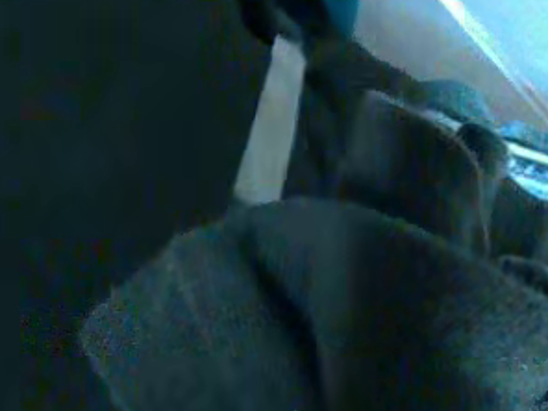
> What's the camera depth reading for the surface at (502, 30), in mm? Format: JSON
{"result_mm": 179}
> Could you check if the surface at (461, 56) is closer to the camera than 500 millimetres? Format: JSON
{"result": true}
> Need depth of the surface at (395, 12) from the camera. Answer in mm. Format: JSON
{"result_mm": 182}
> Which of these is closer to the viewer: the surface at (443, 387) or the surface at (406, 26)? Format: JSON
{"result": "surface at (443, 387)"}
